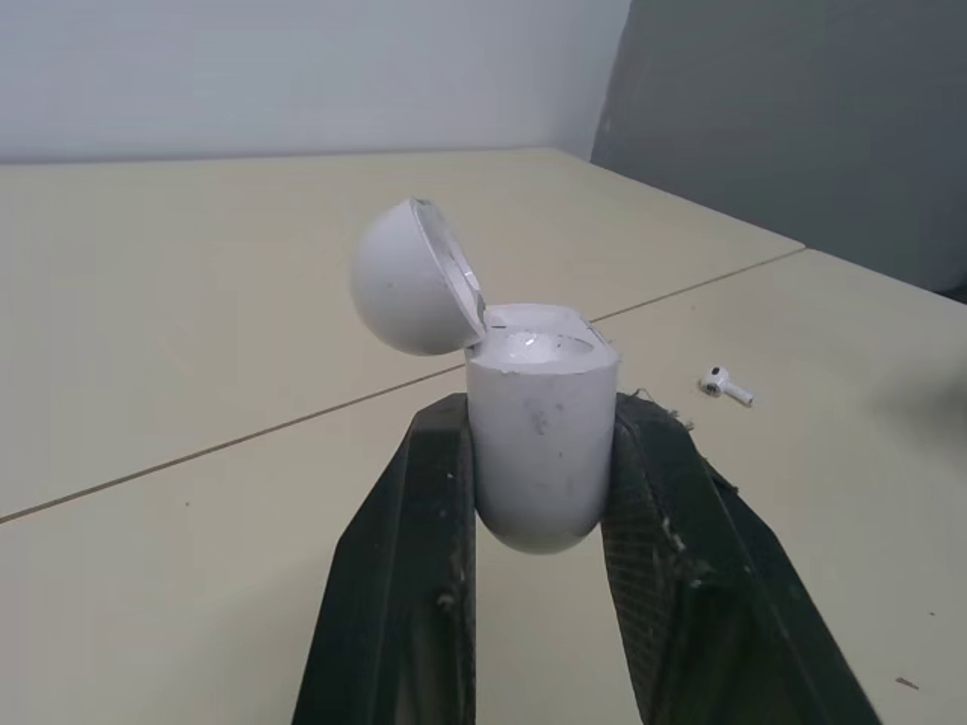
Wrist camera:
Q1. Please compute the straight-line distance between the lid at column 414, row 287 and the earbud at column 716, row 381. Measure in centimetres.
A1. 29.1 centimetres

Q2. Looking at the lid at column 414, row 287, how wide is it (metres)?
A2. 0.016 metres

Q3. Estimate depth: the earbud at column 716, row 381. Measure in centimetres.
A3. 33.0 centimetres

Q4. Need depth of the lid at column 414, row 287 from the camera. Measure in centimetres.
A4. 7.4 centimetres

